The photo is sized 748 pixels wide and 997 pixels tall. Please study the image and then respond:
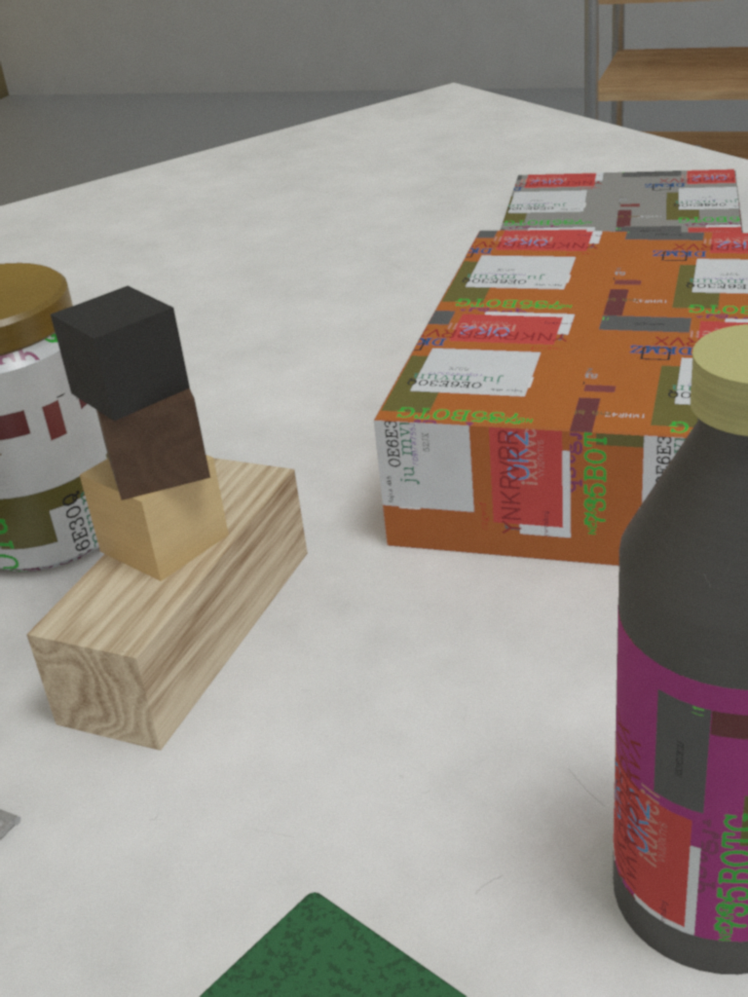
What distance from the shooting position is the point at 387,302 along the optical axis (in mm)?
759

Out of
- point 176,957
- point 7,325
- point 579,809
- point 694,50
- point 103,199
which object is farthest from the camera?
point 694,50

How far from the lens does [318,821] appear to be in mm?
403

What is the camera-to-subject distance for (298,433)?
2.059 feet

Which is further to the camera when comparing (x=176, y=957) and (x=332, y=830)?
(x=332, y=830)

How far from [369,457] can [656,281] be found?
16.6cm

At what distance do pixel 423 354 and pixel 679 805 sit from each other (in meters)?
0.28

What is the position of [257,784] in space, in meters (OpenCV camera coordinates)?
(-0.041, 0.101, 0.420)

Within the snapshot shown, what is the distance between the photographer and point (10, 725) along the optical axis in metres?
0.46

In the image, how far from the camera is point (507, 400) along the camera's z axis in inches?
19.67

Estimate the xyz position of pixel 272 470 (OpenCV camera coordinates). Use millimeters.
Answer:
(-44, -12, 511)

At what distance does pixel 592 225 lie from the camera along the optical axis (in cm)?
80.1

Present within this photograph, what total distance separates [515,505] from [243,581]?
0.389ft

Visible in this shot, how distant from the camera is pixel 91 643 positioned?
1.390ft

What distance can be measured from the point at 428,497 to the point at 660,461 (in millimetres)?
100

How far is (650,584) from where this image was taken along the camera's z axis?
0.29 m

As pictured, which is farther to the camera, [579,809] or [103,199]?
[103,199]

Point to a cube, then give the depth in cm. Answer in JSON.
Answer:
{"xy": [156, 447], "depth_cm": 42.7}
